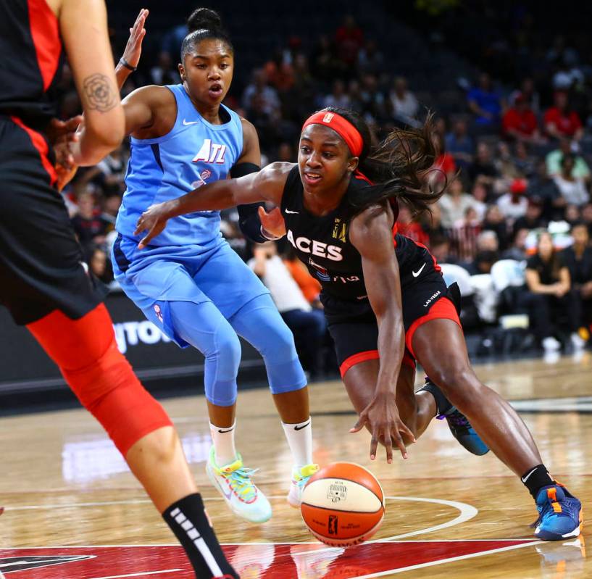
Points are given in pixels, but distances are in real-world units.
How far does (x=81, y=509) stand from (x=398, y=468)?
178 cm

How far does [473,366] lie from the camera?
12406 mm

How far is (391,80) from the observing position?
19812 mm

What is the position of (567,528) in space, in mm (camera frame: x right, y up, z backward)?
(987, -868, -3809)

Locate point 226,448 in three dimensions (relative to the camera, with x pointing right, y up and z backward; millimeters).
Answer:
(-330, -756, -4977)

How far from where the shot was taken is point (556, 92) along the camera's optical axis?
2047cm

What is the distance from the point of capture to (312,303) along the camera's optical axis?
504 inches

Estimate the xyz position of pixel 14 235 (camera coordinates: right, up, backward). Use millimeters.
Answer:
(-740, 143, -2754)

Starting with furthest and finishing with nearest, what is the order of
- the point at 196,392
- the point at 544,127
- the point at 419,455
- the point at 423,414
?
the point at 544,127 → the point at 196,392 → the point at 419,455 → the point at 423,414

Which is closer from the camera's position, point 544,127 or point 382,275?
point 382,275

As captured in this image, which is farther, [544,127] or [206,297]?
[544,127]

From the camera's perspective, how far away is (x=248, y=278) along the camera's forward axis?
5062mm

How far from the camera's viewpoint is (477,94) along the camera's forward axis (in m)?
20.2

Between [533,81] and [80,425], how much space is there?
1442cm

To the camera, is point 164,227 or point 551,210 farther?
point 551,210

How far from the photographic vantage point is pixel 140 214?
5.08 meters

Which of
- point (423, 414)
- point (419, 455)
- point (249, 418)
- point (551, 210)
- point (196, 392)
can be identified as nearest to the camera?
point (423, 414)

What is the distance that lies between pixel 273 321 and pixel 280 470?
160 centimetres

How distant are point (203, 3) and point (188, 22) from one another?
1512 centimetres

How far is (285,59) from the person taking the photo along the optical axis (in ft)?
59.1

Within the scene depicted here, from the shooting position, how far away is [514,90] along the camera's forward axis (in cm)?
2147

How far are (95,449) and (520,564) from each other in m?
4.89

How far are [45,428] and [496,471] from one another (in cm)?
506
